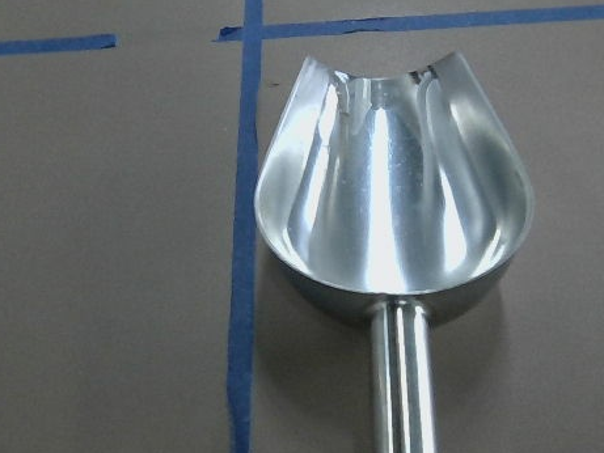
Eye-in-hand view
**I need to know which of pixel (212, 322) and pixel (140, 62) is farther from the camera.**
pixel (140, 62)

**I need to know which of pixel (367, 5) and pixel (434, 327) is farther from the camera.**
pixel (367, 5)

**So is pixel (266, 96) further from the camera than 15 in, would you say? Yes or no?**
no

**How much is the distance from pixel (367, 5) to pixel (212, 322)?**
7.6 in

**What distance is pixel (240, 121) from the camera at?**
11.6 in

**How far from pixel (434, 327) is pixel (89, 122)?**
7.5 in

